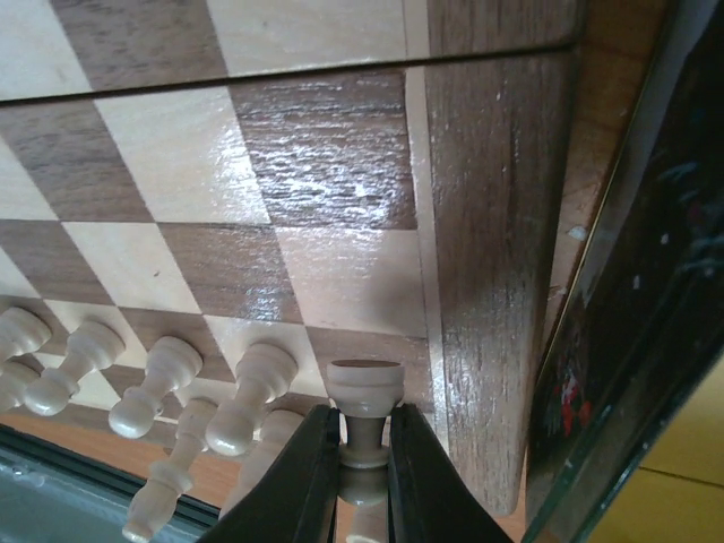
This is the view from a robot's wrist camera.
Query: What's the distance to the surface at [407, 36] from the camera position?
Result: Roughly 63 mm.
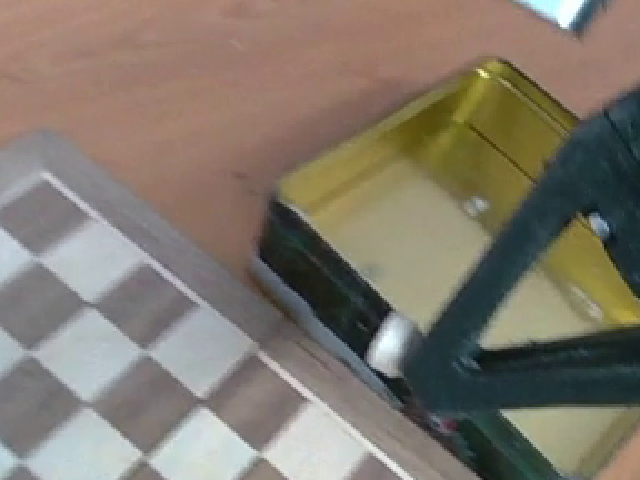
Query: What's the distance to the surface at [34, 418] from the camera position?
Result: Roughly 302 mm.
